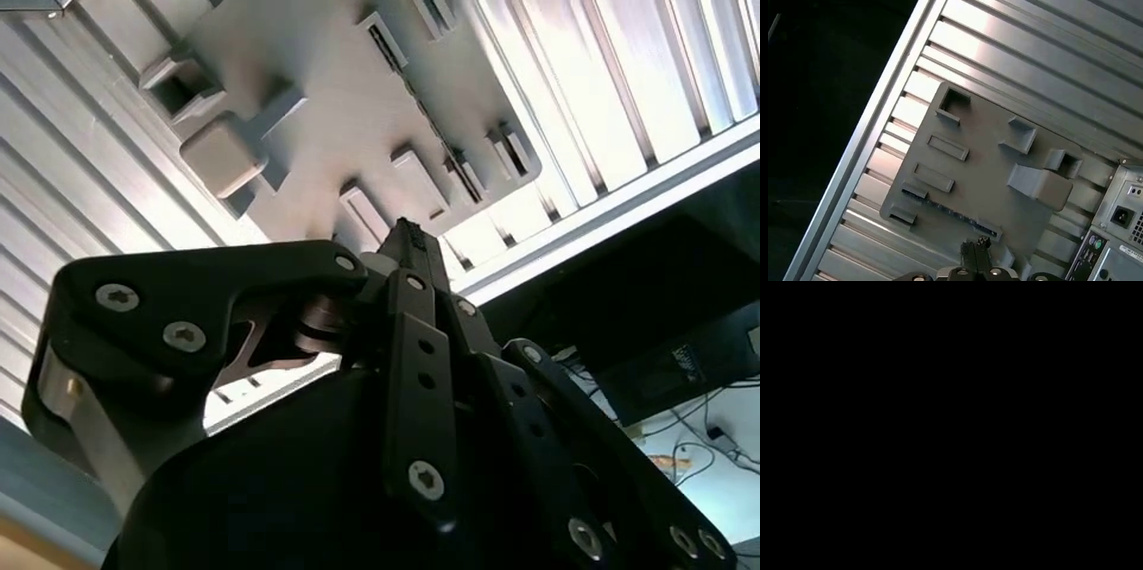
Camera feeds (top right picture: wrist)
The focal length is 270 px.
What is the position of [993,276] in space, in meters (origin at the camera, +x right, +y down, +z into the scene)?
(0.016, 0.058, 0.111)

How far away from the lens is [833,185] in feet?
1.203

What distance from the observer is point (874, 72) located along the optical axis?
1185 millimetres

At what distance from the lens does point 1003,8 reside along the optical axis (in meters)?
0.380

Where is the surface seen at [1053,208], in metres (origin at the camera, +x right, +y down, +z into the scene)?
(0.084, 0.058, 0.223)

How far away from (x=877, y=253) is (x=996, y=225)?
171mm

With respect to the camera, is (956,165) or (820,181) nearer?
(956,165)

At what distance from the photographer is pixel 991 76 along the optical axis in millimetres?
375

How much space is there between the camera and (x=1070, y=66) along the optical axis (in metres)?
0.375

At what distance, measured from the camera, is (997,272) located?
0.116 metres

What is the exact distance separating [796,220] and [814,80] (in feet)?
2.071

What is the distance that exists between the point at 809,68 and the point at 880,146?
1035mm

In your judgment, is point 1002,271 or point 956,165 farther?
point 956,165

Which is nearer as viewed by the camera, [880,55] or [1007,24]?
[1007,24]

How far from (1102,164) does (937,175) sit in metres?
0.234

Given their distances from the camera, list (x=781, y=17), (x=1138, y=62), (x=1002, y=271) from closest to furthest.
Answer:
(x=1002, y=271), (x=1138, y=62), (x=781, y=17)

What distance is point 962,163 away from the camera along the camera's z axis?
1.189ft

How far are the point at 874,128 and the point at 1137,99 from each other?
37.5 centimetres

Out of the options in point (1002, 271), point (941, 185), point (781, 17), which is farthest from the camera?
point (781, 17)

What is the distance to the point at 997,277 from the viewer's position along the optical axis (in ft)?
0.360

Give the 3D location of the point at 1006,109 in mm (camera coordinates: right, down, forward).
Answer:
(71, -44, 374)

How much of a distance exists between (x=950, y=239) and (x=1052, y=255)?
14.7cm

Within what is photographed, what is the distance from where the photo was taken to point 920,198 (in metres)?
0.339
